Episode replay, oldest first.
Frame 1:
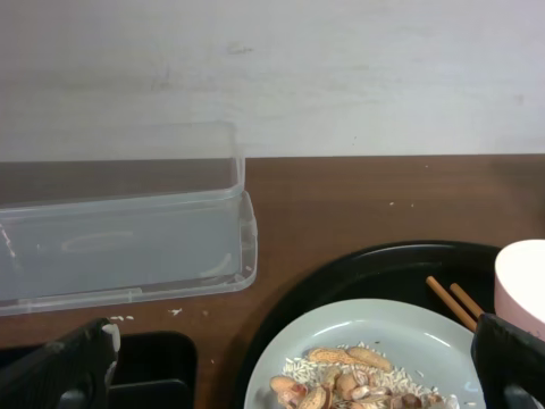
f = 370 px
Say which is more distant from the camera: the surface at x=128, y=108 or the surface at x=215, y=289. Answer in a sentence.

Given the surface at x=128, y=108 and the surface at x=215, y=289, the farther one from the lens is the surface at x=128, y=108.

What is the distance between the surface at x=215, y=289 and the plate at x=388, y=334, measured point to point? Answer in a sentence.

distance from the surface at x=215, y=289 to the plate at x=388, y=334 is roughly 15.9 centimeters

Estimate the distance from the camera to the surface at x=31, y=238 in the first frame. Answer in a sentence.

The range from the camera to the surface at x=31, y=238 in the first frame is 30.2 centimeters.

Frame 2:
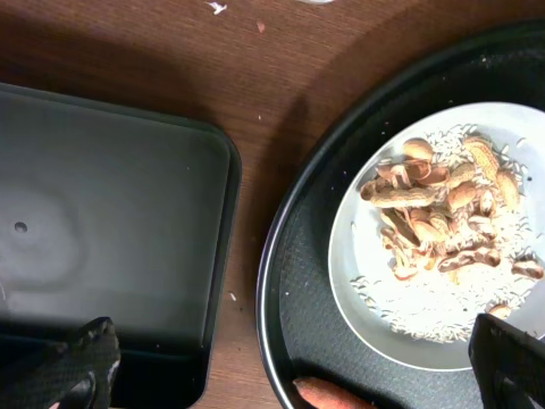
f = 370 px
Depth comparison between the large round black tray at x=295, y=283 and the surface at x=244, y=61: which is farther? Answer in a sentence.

Of the large round black tray at x=295, y=283 and the surface at x=244, y=61, the camera is farther from the large round black tray at x=295, y=283.

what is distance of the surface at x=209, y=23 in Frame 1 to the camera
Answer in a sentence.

In camera coordinates, the surface at x=209, y=23 in Frame 1 has a depth of 52.5 centimeters.

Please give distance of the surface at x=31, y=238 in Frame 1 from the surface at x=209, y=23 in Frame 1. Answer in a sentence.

The distance from the surface at x=31, y=238 in Frame 1 to the surface at x=209, y=23 in Frame 1 is 37.3 centimeters.

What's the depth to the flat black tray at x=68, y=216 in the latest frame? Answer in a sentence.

The estimated depth of the flat black tray at x=68, y=216 in the latest frame from the camera is 24.1 centimeters.

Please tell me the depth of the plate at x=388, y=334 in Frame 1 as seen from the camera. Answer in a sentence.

From where the picture was taken, the plate at x=388, y=334 in Frame 1 is about 29.0 centimeters away.

